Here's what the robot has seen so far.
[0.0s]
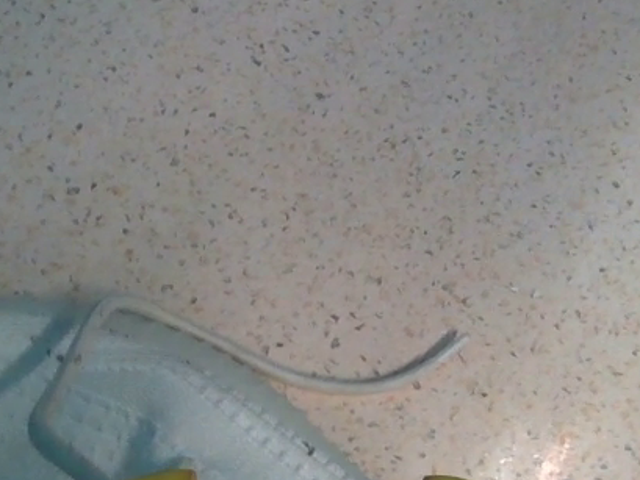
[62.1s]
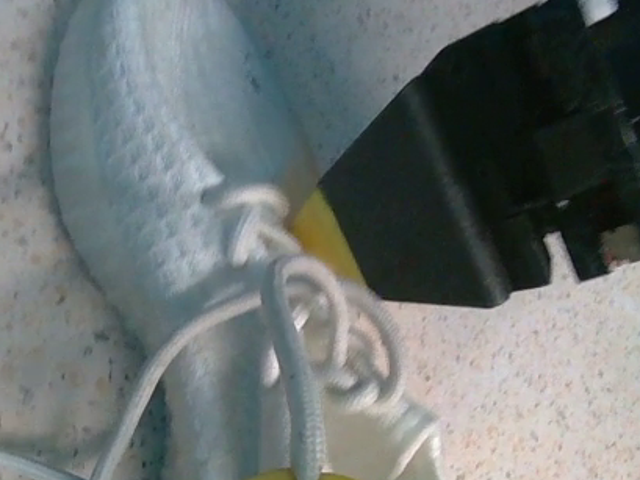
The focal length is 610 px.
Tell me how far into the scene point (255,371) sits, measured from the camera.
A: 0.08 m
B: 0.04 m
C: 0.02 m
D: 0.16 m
D

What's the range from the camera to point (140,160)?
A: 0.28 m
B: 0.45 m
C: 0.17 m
C

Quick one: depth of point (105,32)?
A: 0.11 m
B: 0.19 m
B

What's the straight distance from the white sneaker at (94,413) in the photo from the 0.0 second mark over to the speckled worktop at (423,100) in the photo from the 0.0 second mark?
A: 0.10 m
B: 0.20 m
B

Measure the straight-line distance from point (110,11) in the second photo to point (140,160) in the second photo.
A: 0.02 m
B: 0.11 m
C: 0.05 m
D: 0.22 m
C

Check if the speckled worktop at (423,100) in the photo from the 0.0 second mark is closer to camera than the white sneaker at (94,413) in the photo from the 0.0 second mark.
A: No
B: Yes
A

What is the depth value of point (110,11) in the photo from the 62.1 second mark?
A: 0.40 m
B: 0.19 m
B

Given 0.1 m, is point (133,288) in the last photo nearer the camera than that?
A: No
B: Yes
A

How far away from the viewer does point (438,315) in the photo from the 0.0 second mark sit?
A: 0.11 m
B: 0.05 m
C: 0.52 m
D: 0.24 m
D

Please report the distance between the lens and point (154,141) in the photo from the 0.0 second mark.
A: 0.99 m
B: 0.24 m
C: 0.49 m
B

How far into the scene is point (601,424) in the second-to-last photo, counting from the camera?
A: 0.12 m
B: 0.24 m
B

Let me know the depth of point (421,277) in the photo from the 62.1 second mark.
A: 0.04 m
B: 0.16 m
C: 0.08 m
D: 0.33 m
B

